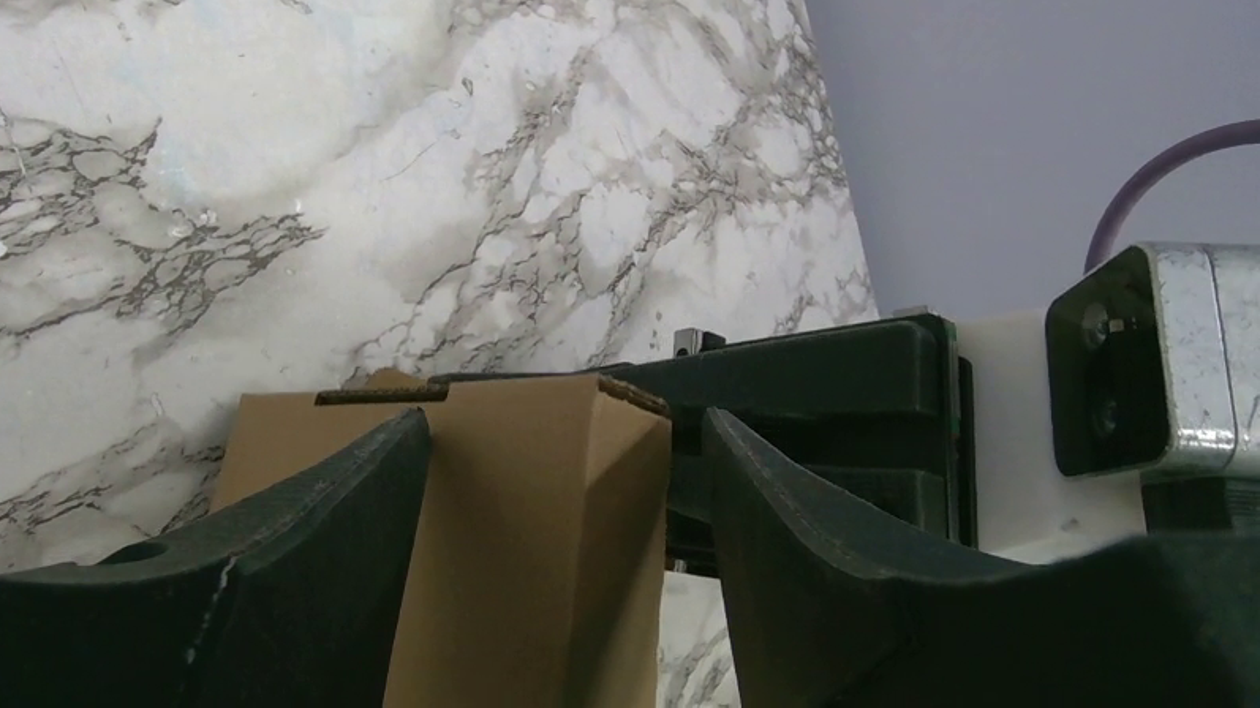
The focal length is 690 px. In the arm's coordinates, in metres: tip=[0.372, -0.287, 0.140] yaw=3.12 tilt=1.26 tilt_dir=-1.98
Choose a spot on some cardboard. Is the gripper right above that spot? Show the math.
Cardboard: pixel (536, 572)
Going straight down, the gripper lands at: (562, 423)
Gap right in the picture ~ -0.011 m
Gap up in the picture ~ -0.029 m
Picture right, in the arm's axes = (cos(yaw), sin(yaw)) = (cos(3.12), sin(3.12)) = (-1.000, 0.022)
Picture up, in the arm's axes = (-sin(yaw), cos(yaw)) = (-0.022, -1.000)
Move = gap right * picture right + gap up * picture up = -0.011 * (-1.000, 0.022) + (-0.029) * (-0.022, -1.000) = (0.012, 0.029) m
Goal = tip + move = (0.372, -0.287) + (0.012, 0.029) = (0.384, -0.258) m
Length of the move = sqrt(0.012**2 + 0.029**2) = 0.031 m
Lined up (within 0.02 m)? 0.031 >= 0.02, so no
